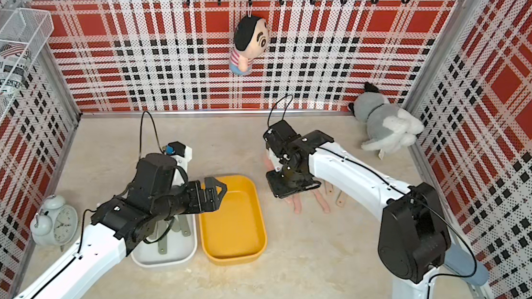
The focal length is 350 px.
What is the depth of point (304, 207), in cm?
100.0
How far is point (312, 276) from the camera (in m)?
0.880
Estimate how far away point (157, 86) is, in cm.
120.8
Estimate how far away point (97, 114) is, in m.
1.280
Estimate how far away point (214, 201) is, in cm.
68.7
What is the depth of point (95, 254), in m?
0.497
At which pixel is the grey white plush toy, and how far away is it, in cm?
(390, 128), 103.9 cm
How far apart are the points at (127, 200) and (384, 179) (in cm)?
42.8
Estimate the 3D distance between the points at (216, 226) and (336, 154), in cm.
44.5
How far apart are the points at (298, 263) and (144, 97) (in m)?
0.760
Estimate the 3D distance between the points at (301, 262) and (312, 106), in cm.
60.0
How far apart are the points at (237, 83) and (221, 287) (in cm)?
66.7
